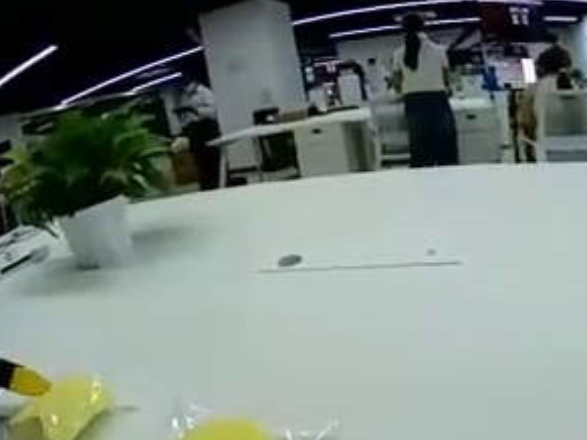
In the depth comparison of the spot at pixel <406, 120> and the spot at pixel <27, 120>, the closer one is the spot at pixel <406, 120>.
Taking the spot at pixel <573, 390> as the reference, the spot at pixel <571, 126> is farther away by 182.9 cm.
Relative to the camera, the spot at pixel <335, 374> sits at a depth of 36.9 cm.
Measured from the camera, the closer of the spot at pixel <313, 323> and the spot at pixel <384, 214> is the spot at pixel <313, 323>.
The direct distance between the spot at pixel <406, 120> and the spot at pixel <571, 126> works out to 110.7 cm.
The direct distance between the spot at pixel <27, 120> and the spot at pixel <384, 214> works out to 605.9 cm.
